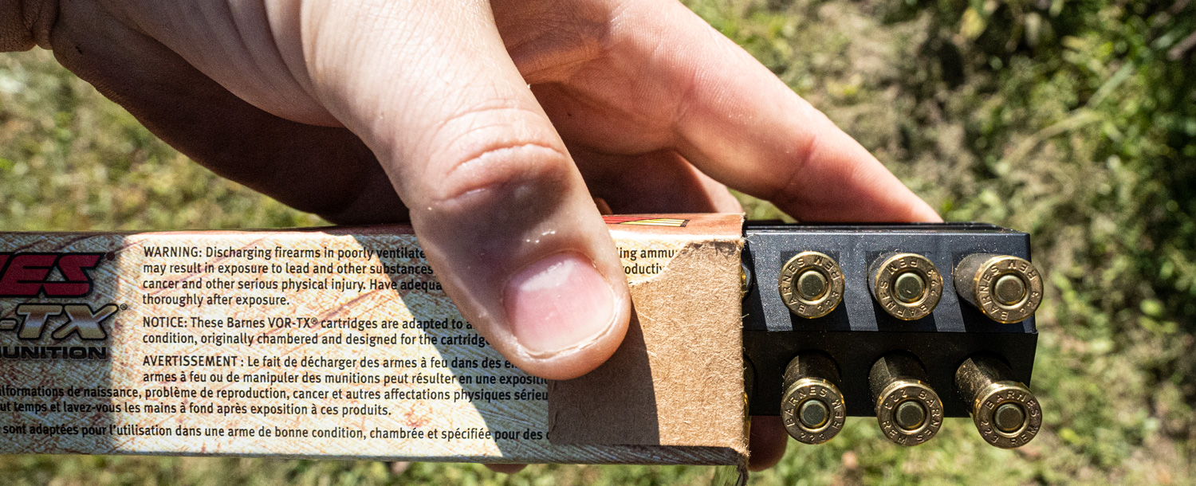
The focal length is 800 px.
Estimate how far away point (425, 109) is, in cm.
12.9
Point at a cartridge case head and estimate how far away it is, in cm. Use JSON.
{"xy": [1000, 285], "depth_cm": 13.8}
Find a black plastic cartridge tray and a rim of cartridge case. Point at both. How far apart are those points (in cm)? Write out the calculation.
Black plastic cartridge tray: at (867, 315), depth ≈ 14.8 cm
Rim of cartridge case: at (1002, 397), depth ≈ 13.8 cm
Gap in the image plane ≈ 2.4 cm
Depth gap = 14.8 - 13.8 = 1.0 cm
Distance = sqrt(gap in the image plane^2 + depth gap^2) = sqrt(2.4^2 + 1.0^2) = 2.6 cm
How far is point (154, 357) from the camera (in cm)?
14.6
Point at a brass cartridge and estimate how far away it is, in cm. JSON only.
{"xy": [997, 402], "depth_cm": 13.8}
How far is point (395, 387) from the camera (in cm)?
14.3
